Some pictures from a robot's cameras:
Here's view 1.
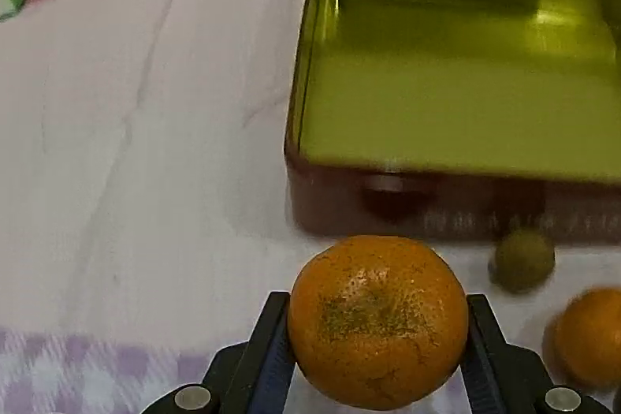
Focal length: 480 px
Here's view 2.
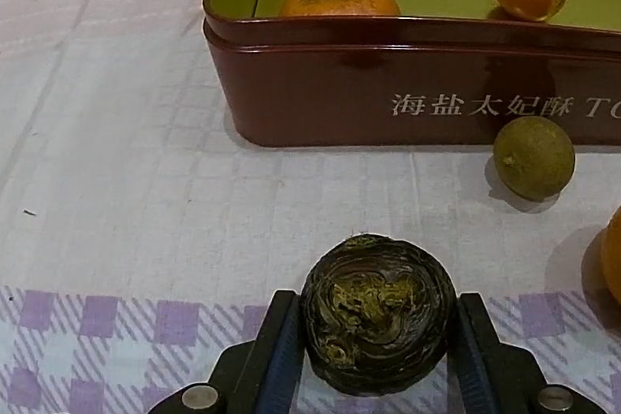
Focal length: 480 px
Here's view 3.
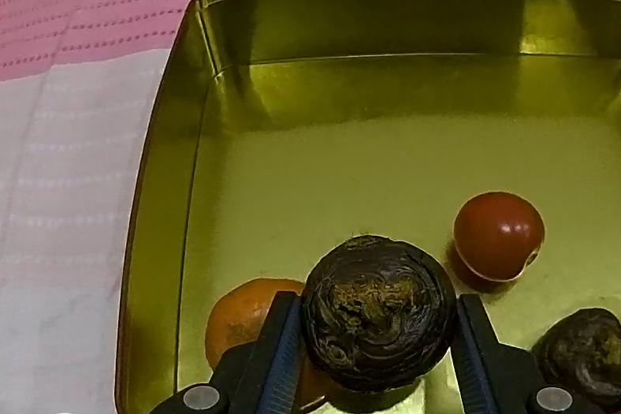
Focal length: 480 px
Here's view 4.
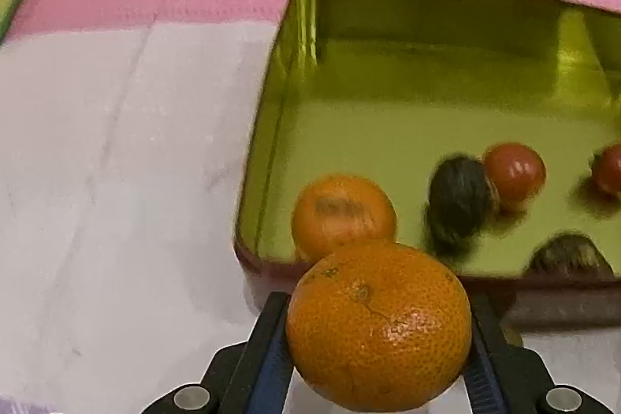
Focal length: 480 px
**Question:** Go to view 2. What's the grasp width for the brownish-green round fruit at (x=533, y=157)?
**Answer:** 0.025 m.

